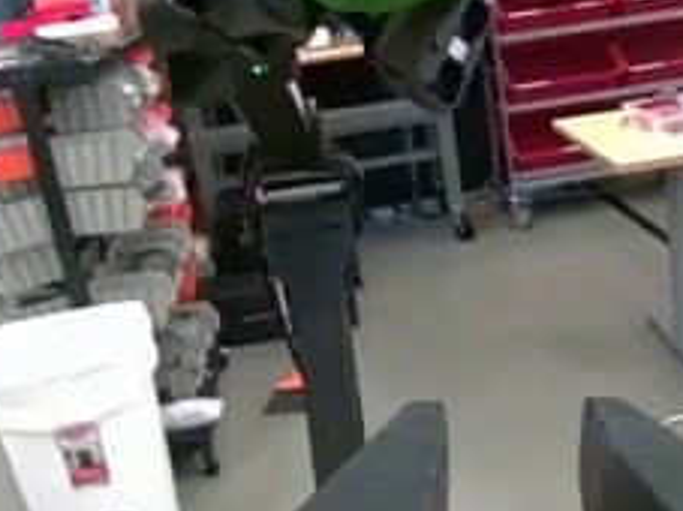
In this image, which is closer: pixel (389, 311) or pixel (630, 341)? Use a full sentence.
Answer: Looking at pixel (389, 311) and pixel (630, 341), the camera sits closer to pixel (630, 341).
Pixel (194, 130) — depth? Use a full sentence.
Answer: Along the camera's viewing axis, pixel (194, 130) is 4.11m out.
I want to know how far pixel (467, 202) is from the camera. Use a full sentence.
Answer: The depth at pixel (467, 202) is 4.72m.
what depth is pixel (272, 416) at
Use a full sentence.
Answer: Along the camera's viewing axis, pixel (272, 416) is 3.11m out.
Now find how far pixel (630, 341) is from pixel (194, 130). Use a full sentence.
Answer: The Euclidean distance from pixel (194, 130) to pixel (630, 341) measures 1.99m.
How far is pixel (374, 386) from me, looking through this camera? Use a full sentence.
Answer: In camera coordinates, pixel (374, 386) has a depth of 3.26m.
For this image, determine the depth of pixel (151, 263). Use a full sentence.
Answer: Pixel (151, 263) has a depth from the camera of 2.92m.
